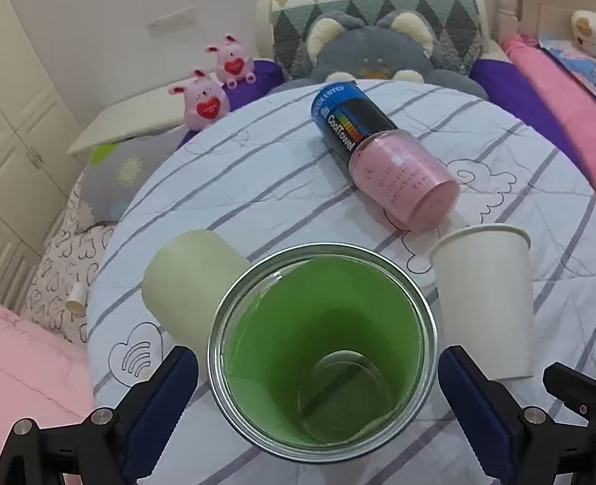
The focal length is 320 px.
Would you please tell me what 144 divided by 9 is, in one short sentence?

144 divided by 9 is 16.

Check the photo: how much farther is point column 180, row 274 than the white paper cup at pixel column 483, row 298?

approximately 40 mm

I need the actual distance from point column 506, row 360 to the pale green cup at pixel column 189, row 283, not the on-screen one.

approximately 186 mm

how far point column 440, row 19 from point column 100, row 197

approximately 1282 mm

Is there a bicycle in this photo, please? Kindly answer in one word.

No

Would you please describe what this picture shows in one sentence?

A gripper is positioned around a green container with a metallic rim, above a round surface with a white quilted cover holding several cups and a dark can-like cylinder, with plush toys and beds in the background.

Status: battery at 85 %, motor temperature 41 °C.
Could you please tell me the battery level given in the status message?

The battery is at 85 %.

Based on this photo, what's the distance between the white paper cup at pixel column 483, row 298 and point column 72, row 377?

approximately 711 mm

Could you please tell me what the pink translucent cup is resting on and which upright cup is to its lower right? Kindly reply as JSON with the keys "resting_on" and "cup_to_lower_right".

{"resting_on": "round surface with a white quilted cover", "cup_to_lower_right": "white cup"}

